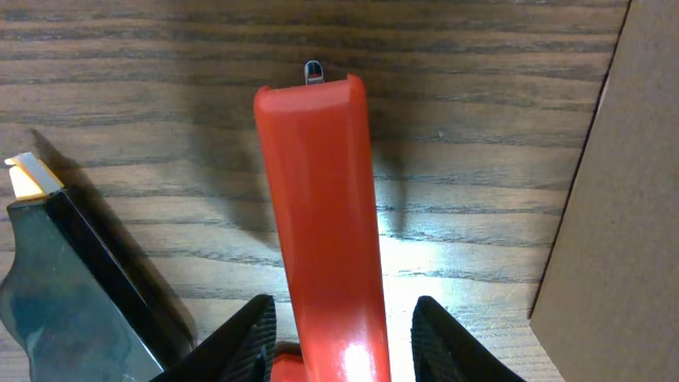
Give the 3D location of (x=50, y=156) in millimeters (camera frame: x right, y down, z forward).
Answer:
(-84, -10, 98)

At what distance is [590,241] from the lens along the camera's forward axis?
95 millimetres

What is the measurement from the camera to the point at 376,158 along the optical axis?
100mm

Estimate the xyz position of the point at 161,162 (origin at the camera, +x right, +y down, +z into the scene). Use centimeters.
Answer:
(-5.3, -0.8, 10.0)

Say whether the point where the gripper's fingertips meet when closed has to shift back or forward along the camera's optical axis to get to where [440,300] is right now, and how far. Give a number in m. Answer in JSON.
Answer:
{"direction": "forward", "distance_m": 0.026}

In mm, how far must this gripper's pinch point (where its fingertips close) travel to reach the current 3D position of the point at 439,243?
40

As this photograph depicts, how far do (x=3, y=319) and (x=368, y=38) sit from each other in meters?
0.13

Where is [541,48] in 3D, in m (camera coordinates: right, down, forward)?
(0.052, -0.037, 0.089)

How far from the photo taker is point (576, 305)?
0.10 metres

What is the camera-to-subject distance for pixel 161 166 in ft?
0.33

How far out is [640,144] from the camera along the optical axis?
0.08 m

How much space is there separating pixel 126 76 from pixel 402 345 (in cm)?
12.6

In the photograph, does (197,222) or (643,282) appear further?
(197,222)

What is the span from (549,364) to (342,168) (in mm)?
131

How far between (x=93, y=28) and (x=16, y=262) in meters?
0.07

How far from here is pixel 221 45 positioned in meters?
0.09

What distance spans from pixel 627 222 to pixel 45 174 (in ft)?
0.50

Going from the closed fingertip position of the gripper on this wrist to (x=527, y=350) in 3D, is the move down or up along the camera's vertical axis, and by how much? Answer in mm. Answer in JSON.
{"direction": "down", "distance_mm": 28}

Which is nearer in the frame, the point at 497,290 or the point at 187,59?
the point at 187,59

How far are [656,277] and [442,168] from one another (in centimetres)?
5.3

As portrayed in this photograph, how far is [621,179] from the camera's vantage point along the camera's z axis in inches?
3.34

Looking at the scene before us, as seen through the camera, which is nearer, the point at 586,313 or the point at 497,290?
the point at 586,313

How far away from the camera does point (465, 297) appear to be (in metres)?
0.12

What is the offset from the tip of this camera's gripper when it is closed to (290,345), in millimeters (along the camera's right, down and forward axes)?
(-19, 24, 34)

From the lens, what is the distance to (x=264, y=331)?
0.09 m
